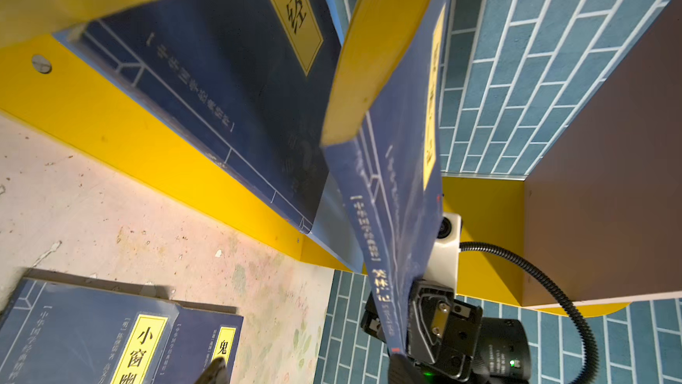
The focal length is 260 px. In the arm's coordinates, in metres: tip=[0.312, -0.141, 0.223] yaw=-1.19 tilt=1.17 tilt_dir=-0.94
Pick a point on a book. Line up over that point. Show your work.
Book: pixel (90, 356)
Going straight down, the gripper lands at: (13, 268)
Gap right in the image ~ 0.025 m
Gap up in the image ~ -0.078 m
Image right, in the arm's axes = (cos(yaw), sin(yaw)) = (cos(-1.19), sin(-1.19)) = (0.372, -0.928)
Image up, in the arm's axes = (-sin(yaw), cos(yaw)) = (0.928, 0.372)
Move = gap right * image right + gap up * image up = 0.025 * (0.372, -0.928) + (-0.078) * (0.928, 0.372) = (-0.063, -0.052) m
New position = tip + move = (0.312, -0.141) + (-0.063, -0.052) = (0.249, -0.193) m
Length of the move = sqrt((-0.063)**2 + (-0.052)**2) = 0.082 m
Already lined up (within 0.02 m)? 0.082 >= 0.02, so no
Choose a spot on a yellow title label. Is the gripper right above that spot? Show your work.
Yellow title label: pixel (225, 338)
Going straight down, the gripper lands at: (13, 268)
Gap right in the image ~ 0.174 m
Gap up in the image ~ -0.165 m
Image right, in the arm's axes = (cos(yaw), sin(yaw)) = (cos(-1.19), sin(-1.19)) = (0.372, -0.928)
Image up, in the arm's axes = (-sin(yaw), cos(yaw)) = (0.928, 0.372)
Move = gap right * image right + gap up * image up = 0.174 * (0.372, -0.928) + (-0.165) * (0.928, 0.372) = (-0.088, -0.223) m
New position = tip + move = (0.312, -0.141) + (-0.088, -0.223) = (0.224, -0.364) m
Length of the move = sqrt((-0.088)**2 + (-0.223)**2) = 0.240 m
Lined up (within 0.02 m)? 0.240 >= 0.02, so no
